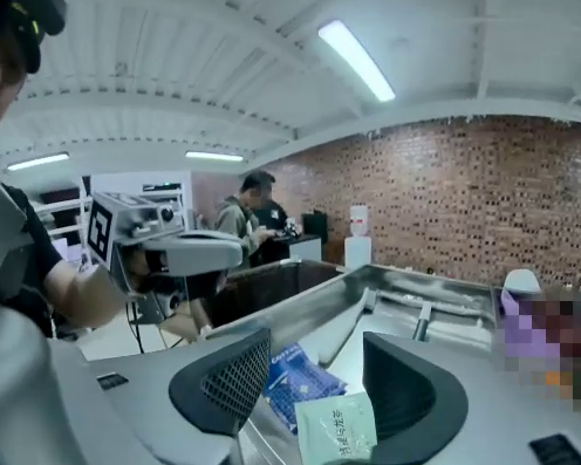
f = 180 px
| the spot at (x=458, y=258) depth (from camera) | 90.3 in. |
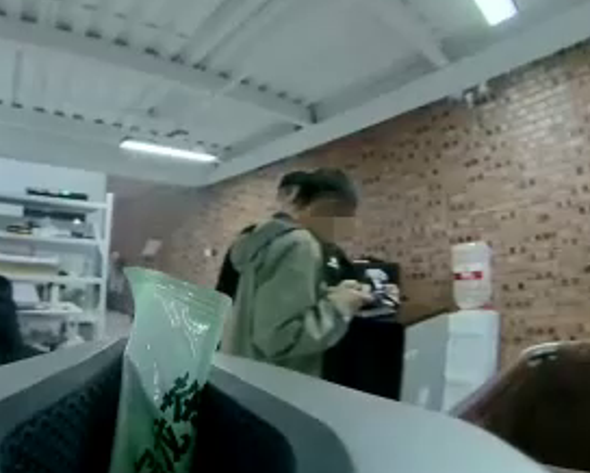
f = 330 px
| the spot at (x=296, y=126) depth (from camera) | 214.7 in. |
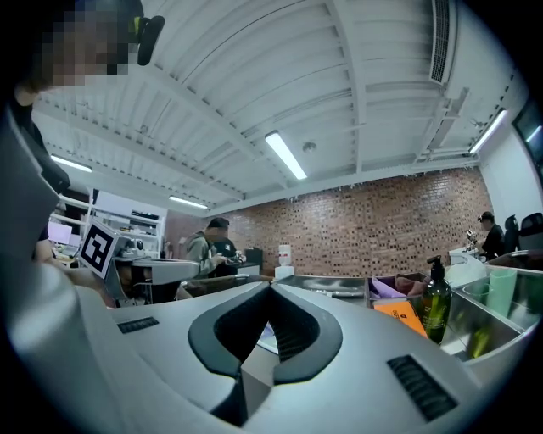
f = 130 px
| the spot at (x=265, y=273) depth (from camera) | 164.4 in. |
